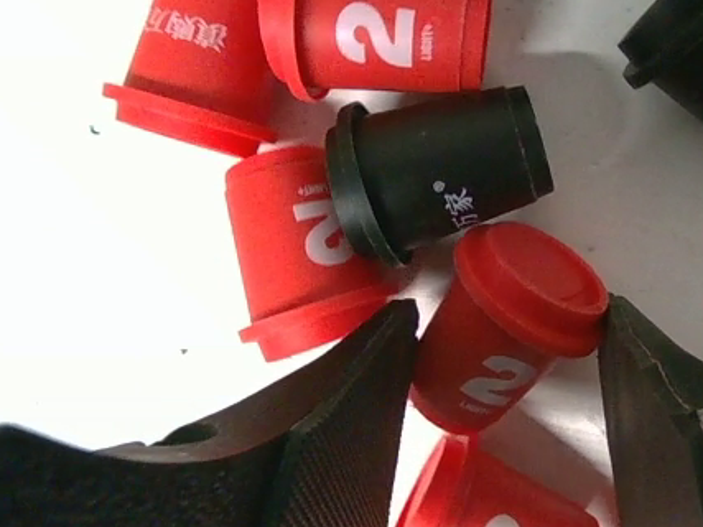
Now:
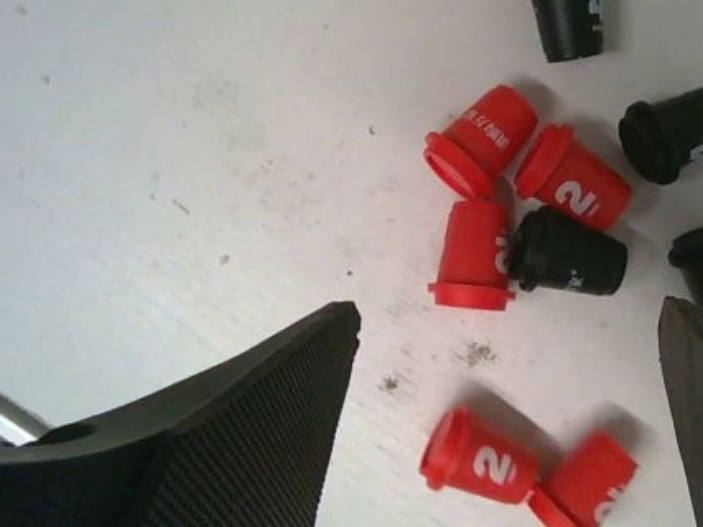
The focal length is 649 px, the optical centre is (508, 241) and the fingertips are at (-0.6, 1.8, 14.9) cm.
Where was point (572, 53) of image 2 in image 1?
out of view
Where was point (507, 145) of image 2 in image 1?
[228, 36]
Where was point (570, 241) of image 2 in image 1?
[411, 134]
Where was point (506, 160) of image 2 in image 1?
[249, 63]
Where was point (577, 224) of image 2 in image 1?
[413, 97]
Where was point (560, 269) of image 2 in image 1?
[412, 194]
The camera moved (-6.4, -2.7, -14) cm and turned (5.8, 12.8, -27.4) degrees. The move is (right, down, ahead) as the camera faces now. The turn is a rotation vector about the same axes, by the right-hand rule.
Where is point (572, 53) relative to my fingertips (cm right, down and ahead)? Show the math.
Same point in image 1: out of view, so can't triangulate
Depth by eye: about 26.4 cm
Right of the camera = (x - centre x) * depth / focal length = (572 - 508) * 26.4 / 649 = 2.6 cm
Down from the camera = (y - centre y) * depth / focal length = (53 - 241) * 26.4 / 649 = -7.6 cm
From the fingertips = (right, down, depth) - fingertips = (2.6, -7.6, 26.4) - (-0.6, 1.8, 14.9) = (3.2, -9.4, 11.5) cm
Between the fingers? no
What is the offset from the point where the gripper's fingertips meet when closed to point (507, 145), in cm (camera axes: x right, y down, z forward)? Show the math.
Same point in image 1: (228, 36)
Lens distortion: small
Without the rotation = (228, 36) rotated by (-5.8, -12.8, 27.4) degrees = (183, -61)
Shift in x = 183 - 507 = -324 px
Pixels from centre = 183 - 508 = -325 px
Depth = (focal length * move right - pixels from centre * move ahead) / shift = (649 * (-6.4) - (-325) * (-14)) / (-324) = (-4153.6 - 4550) / (-324) = -8703.6 / (-324) = 26.9 cm
Right of the camera = (x - centre x) * depth / focal length = (507 - 508) * 26.9 / 649 = 0.0 cm
Down from the camera = (y - centre y) * depth / focal length = (145 - 241) * 26.9 / 649 = -4.0 cm
From the fingertips = (right, down, depth) - fingertips = (0.0, -4.0, 26.9) - (-0.6, 1.8, 14.9) = (0.6, -5.8, 12.0) cm
Between the fingers? no
